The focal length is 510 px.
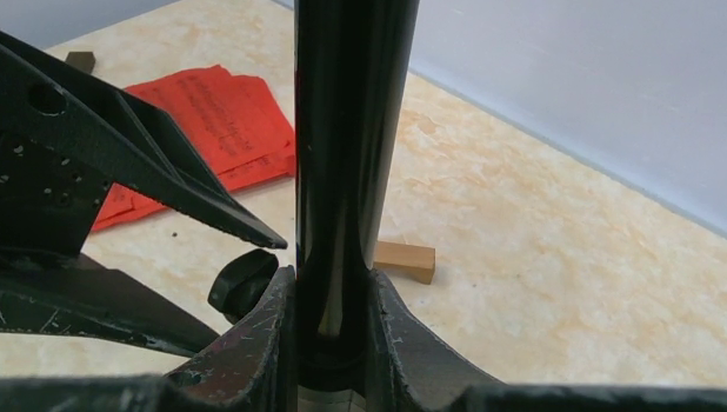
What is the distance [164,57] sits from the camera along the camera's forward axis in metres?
0.69

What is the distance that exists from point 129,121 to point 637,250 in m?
0.51

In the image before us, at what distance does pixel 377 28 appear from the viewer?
0.257 feet

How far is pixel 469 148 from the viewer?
612 millimetres

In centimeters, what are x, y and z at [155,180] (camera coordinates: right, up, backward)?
(-6.1, 0.7, -14.7)

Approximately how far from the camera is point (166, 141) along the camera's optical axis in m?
0.19

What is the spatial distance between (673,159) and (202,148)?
20.69 inches

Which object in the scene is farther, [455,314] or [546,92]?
[546,92]

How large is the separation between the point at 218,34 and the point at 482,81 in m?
0.38

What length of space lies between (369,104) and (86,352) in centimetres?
40.3

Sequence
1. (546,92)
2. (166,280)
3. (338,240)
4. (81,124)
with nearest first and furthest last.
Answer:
(338,240), (81,124), (166,280), (546,92)

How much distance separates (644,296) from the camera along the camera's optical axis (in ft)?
1.60

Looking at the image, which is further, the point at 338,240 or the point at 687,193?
the point at 687,193

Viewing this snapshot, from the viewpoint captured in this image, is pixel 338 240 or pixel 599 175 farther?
pixel 599 175

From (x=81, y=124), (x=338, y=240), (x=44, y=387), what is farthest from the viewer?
(x=81, y=124)

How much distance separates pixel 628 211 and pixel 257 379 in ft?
1.90

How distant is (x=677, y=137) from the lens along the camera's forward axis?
0.56 m

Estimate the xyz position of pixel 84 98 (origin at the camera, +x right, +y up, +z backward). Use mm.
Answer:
(-91, 35, -163)

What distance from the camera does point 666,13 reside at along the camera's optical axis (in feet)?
1.69

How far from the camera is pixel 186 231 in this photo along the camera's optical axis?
0.49m

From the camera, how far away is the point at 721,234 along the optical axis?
558mm

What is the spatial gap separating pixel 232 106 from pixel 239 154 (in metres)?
0.10

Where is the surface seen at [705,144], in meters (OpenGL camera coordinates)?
(0.365, 0.066, -0.548)
